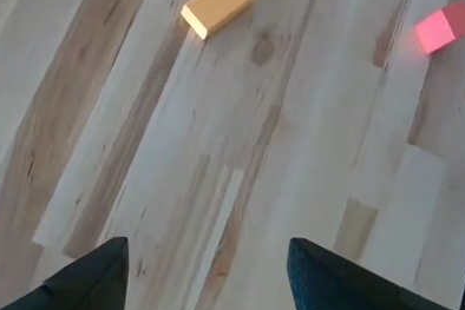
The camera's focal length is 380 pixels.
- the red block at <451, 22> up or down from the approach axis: Up
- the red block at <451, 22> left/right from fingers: Right: 8.9 inches
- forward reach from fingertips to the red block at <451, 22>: 10.4 inches
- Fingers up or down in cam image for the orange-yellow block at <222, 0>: Up
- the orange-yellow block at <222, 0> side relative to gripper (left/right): Right
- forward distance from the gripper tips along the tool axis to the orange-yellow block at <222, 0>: 9.7 inches
